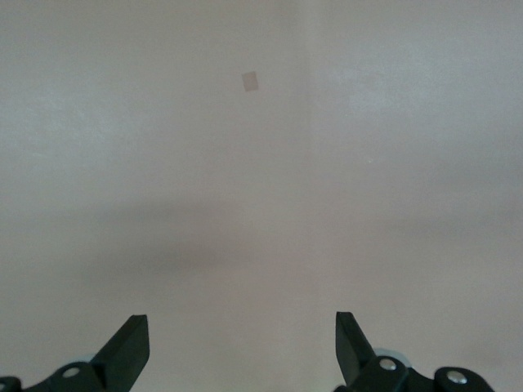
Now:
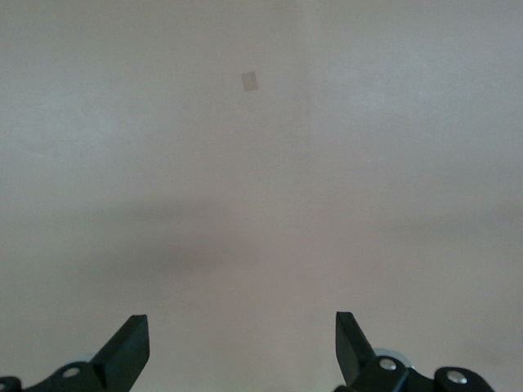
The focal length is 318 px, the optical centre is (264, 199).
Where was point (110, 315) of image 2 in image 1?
[110, 315]
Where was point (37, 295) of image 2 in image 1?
[38, 295]
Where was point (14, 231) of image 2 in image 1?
[14, 231]
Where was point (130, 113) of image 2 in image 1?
[130, 113]
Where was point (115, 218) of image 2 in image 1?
[115, 218]
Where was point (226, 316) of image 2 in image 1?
[227, 316]
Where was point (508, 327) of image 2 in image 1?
[508, 327]
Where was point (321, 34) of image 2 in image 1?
[322, 34]
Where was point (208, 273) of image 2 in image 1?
[209, 273]
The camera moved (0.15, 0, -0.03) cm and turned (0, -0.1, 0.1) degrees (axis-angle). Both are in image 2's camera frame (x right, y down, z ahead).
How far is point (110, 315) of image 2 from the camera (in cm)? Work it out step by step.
Same point in image 1: (110, 315)
Lens distortion: small
Without the rotation = (110, 315) rotated by (0, 0.1, -0.1) degrees = (111, 315)
Disparity in x = 111 - 110 = 1 px, too small to triangulate
Depth by eye ≈ 60.8 cm
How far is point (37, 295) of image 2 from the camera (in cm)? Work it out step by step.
Same point in image 1: (38, 295)
Lens distortion: small
Without the rotation = (38, 295) rotated by (0, 0.1, -0.1) degrees = (39, 295)
Disparity in x = 39 - 37 = 2 px, too small to triangulate
Depth by eye ≈ 59.9 cm
